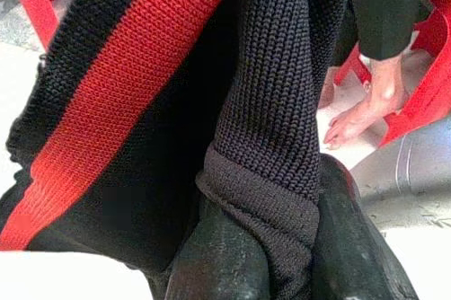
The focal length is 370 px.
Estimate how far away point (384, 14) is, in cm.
62.9
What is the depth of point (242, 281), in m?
0.056
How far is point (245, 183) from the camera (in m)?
0.065
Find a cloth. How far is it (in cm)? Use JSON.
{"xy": [181, 34], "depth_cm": 6.1}
